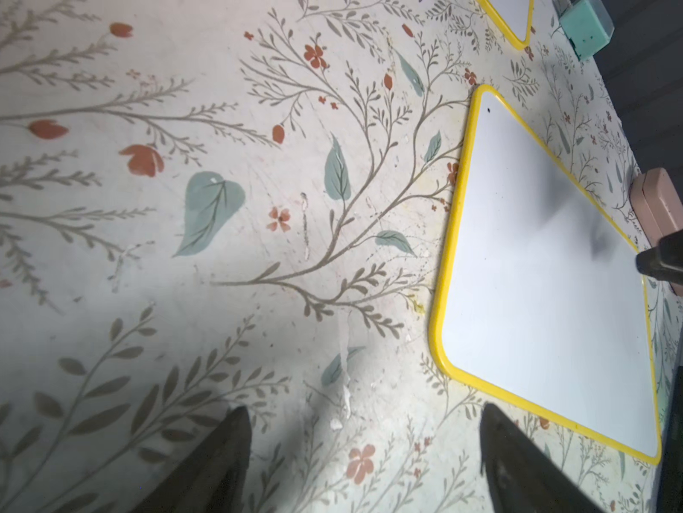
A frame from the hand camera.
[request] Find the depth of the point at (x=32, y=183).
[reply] It's 9.1 centimeters away.
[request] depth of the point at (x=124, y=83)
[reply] Somewhere near 10.7 centimeters.
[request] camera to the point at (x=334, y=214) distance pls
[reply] 13.7 centimeters, roughly.
